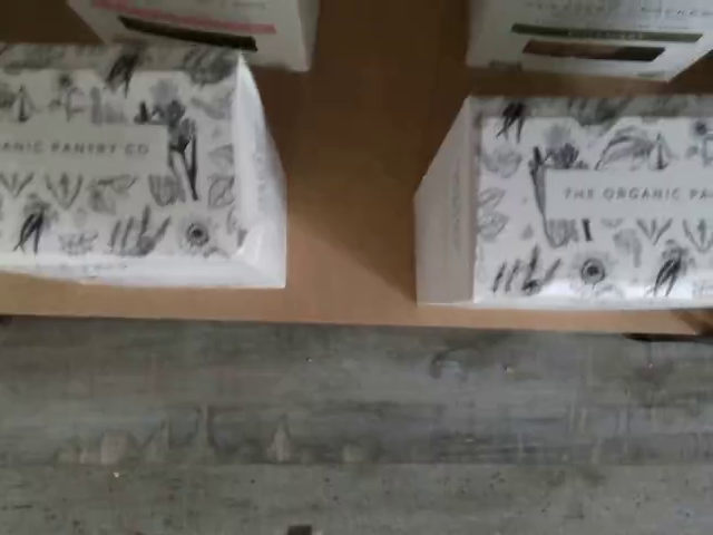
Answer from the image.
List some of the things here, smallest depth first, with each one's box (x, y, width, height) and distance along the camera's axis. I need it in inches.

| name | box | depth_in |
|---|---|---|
| white patterned box | [0, 45, 286, 243] | 7.9 |
| white patterned box | [416, 96, 297, 213] | 8.0 |

